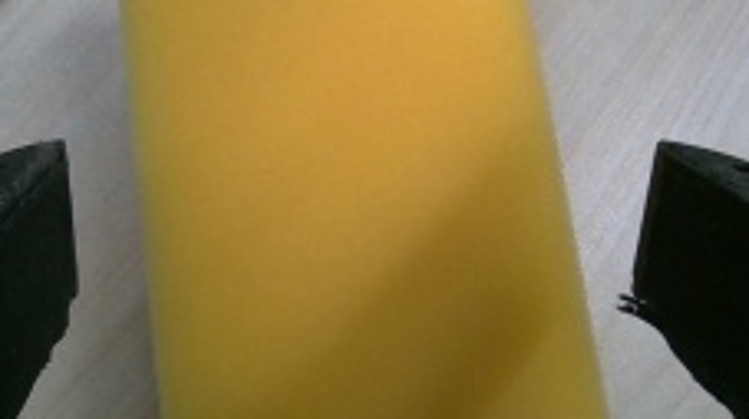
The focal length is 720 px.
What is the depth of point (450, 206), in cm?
11.5
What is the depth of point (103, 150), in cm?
14.5
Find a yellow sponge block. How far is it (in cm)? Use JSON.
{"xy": [377, 377], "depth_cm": 11.0}
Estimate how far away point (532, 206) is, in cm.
11.6
